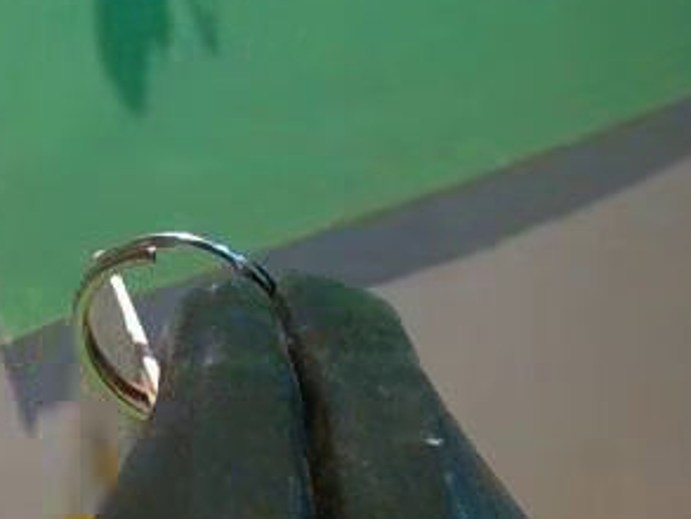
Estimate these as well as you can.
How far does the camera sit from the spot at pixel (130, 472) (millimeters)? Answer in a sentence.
I'd estimate 68 millimetres.
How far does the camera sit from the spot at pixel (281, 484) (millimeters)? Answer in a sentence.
I'd estimate 63 millimetres.
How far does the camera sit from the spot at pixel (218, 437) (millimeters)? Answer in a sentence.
I'd estimate 66 millimetres.
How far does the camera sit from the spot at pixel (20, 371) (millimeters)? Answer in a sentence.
I'd estimate 416 millimetres.
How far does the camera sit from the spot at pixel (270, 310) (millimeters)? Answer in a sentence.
I'd estimate 88 millimetres.
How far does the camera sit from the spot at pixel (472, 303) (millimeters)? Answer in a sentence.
I'd estimate 549 millimetres.
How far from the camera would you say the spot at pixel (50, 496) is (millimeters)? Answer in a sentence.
I'd estimate 460 millimetres.
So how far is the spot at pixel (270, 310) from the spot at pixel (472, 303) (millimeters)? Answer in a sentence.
My estimate is 468 millimetres.
